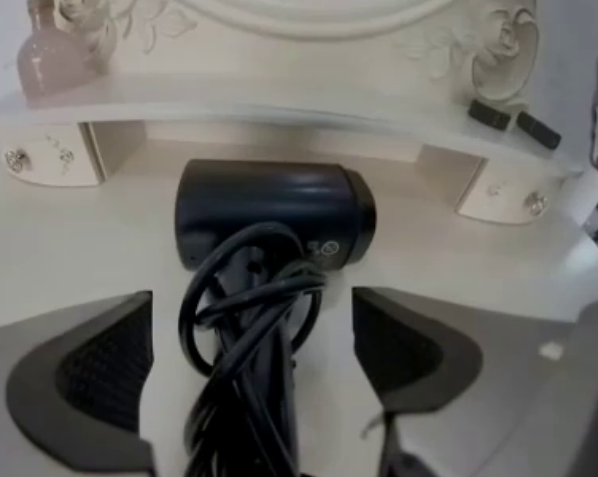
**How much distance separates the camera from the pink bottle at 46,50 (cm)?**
around 10.6cm

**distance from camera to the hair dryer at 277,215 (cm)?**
around 13.3cm

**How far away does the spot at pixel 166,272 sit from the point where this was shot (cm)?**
around 16.7cm

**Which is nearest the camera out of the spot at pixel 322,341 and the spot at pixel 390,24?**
the spot at pixel 322,341

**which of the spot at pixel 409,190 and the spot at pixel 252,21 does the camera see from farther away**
the spot at pixel 409,190

